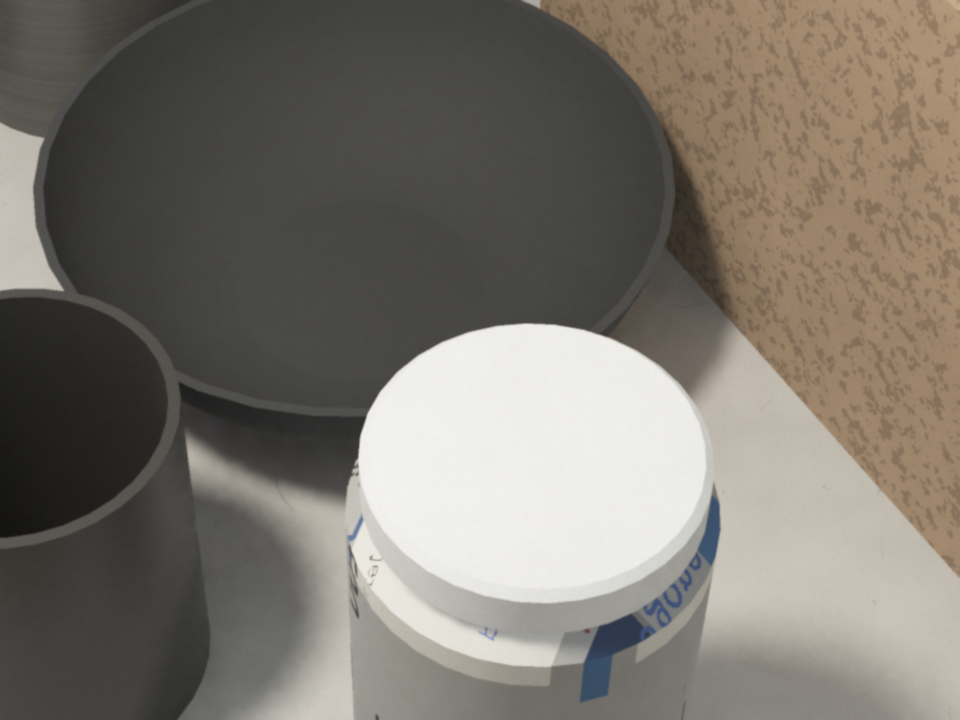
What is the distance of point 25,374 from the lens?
562mm

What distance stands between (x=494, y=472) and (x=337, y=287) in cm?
24.0

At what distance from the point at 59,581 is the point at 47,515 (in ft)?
0.35

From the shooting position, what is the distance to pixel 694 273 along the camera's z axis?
0.69m

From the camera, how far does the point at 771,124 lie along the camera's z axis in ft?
2.00

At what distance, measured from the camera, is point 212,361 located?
650 millimetres

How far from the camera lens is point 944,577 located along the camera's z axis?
614 mm

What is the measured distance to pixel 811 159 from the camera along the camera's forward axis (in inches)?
23.55

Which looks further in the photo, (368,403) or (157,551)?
(368,403)

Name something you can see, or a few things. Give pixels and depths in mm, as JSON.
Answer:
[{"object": "jar", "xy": [530, 534], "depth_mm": 436}]

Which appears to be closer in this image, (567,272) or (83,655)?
(83,655)

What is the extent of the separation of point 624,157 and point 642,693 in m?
0.25

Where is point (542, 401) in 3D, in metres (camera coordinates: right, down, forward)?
(0.013, 0.009, 0.460)

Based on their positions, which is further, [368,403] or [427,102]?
[427,102]

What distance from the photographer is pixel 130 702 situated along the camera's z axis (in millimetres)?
553

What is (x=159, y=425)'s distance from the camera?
0.55 meters

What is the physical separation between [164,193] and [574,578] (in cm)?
29.7

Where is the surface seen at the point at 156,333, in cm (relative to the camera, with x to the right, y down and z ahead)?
(-9.7, -0.8, 64.6)
